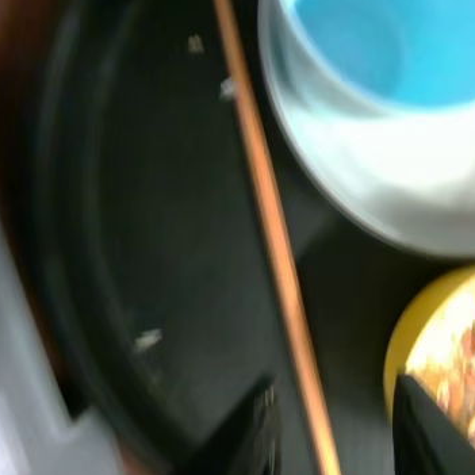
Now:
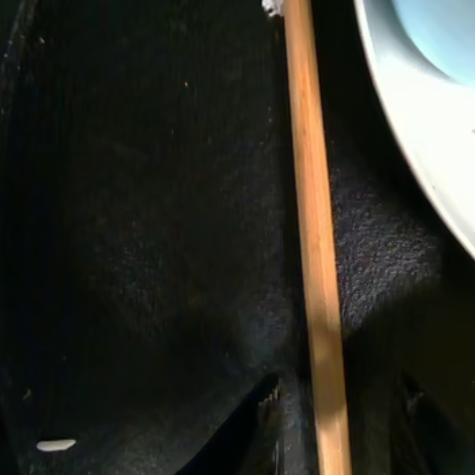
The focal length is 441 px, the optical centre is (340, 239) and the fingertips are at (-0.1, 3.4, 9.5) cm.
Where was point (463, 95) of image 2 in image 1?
[328, 123]
